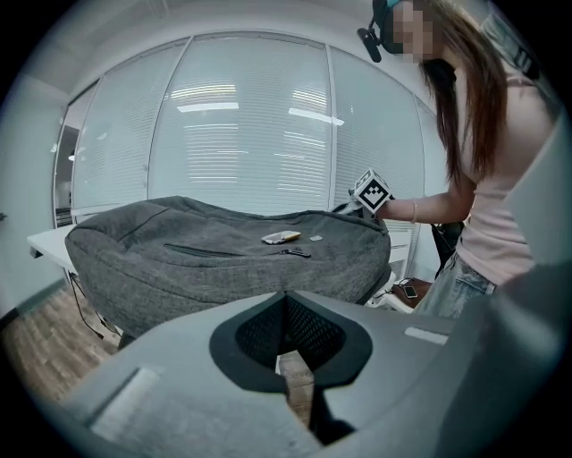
more distant: the spot at pixel (186, 290) or the spot at pixel (190, 172) - The spot at pixel (190, 172)
camera depth of the spot at pixel (388, 154) - 85 centimetres
camera range to the spot at pixel (391, 183) - 90 centimetres
deeper object, the spot at pixel (321, 268) vs the spot at pixel (244, 292) - The spot at pixel (321, 268)
